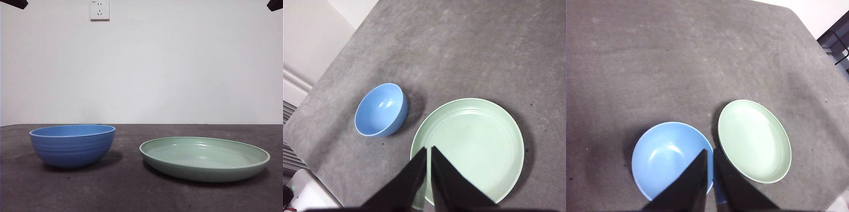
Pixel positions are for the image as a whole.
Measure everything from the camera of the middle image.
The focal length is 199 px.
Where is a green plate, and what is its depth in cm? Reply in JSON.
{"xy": [477, 141], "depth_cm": 36.0}
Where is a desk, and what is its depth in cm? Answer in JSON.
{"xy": [468, 49], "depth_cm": 48.5}
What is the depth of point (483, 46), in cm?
46.8
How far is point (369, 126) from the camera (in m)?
0.475
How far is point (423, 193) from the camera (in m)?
0.109
